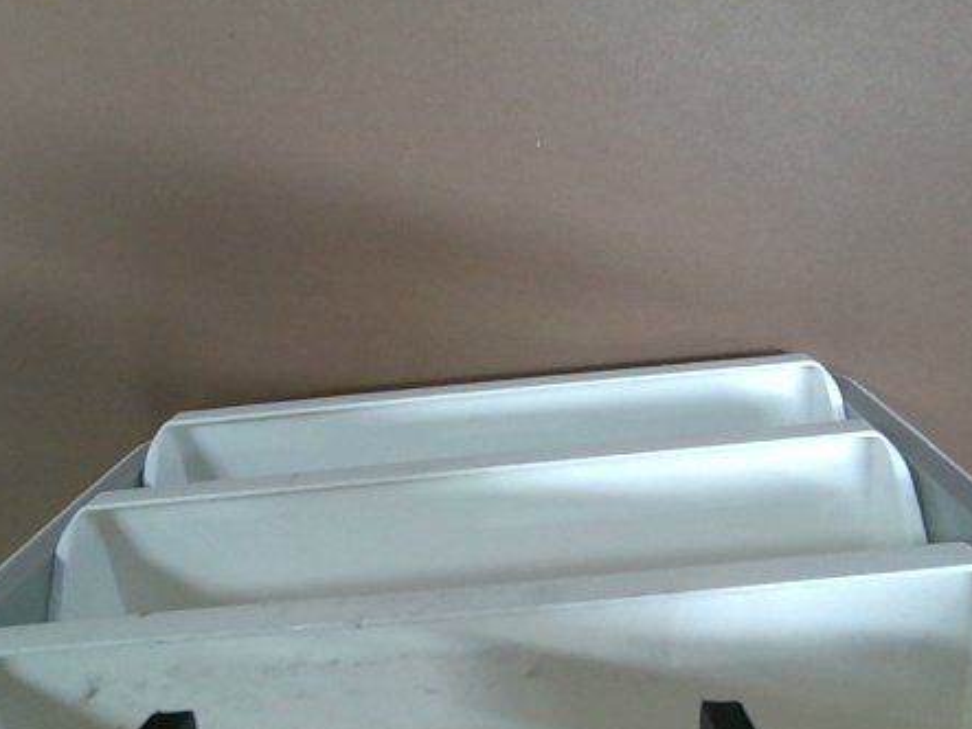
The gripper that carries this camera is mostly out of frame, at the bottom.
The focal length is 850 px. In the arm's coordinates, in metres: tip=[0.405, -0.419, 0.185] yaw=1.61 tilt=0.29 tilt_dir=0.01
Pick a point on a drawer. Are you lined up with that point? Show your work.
Drawer: at (481, 710)
Going straight down, the gripper lands at: (464, 598)
Gap right in the picture ≈ 0.004 m
Gap up in the picture ≈ -0.027 m
Picture right, in the arm's axes = (cos(yaw), sin(yaw)) = (cos(1.61), sin(1.61)) = (-0.039, 0.999)
Picture up, in the arm's axes = (-sin(yaw), cos(yaw)) = (-0.999, -0.039)
Move = gap right × picture right + gap up × picture up = 0.004 × (-0.039, 0.999) + (-0.027) × (-0.999, -0.039) = (0.027, 0.005) m
Target = tip + move = (0.405, -0.419) + (0.027, 0.005) = (0.432, -0.414) m
Length of the move = √(0.027² + 0.005²) = 0.027 m
Lined up (within 0.02 m)? 0.027 ≥ 0.02, so no
